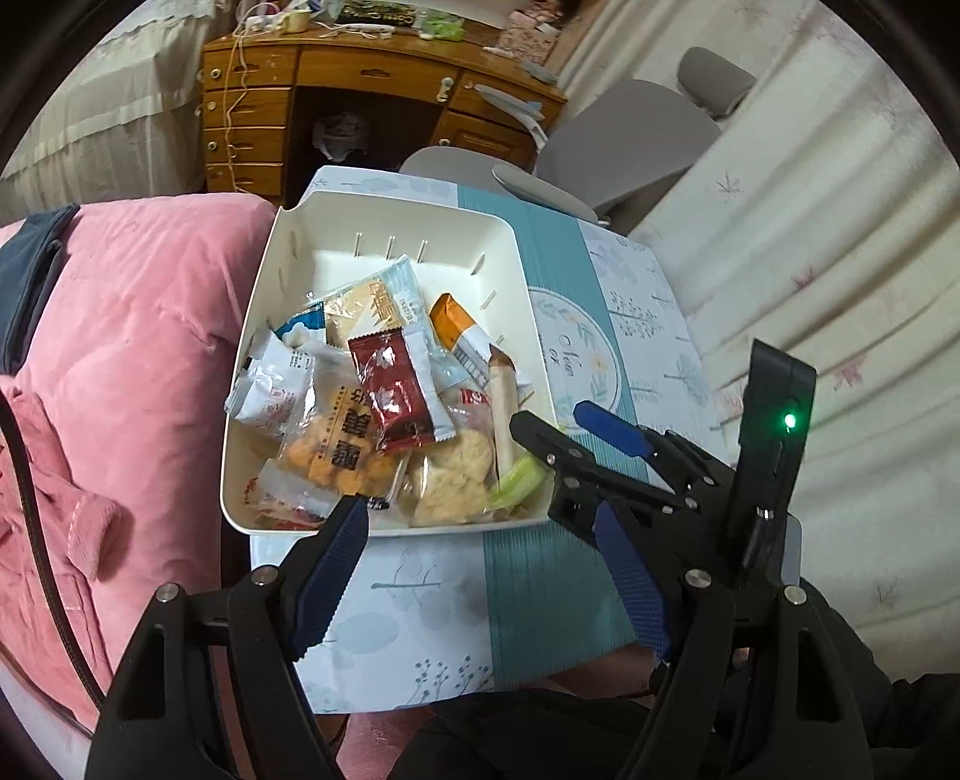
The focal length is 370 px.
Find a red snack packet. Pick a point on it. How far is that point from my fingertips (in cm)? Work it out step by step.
Where the fingertips would meet: pixel (477, 503), depth ≈ 13.1 cm
Red snack packet: pixel (391, 361), depth ≈ 23.7 cm
Ahead = object depth - fingertip depth = 23.7 - 13.1 = 10.6 cm
Right of the fingertips ≈ -5.7 cm
Down from the fingertips ≈ -6.5 cm
Total distance = sqrt(ahead^2 + right^2 + down^2) = sqrt(10.6^2 + (-5.7)^2 + (-6.5)^2) = 13.7 cm
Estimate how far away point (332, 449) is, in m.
0.22
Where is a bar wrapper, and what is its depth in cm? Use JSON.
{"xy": [455, 326], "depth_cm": 34.1}
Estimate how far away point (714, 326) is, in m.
0.55
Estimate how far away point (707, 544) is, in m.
0.12
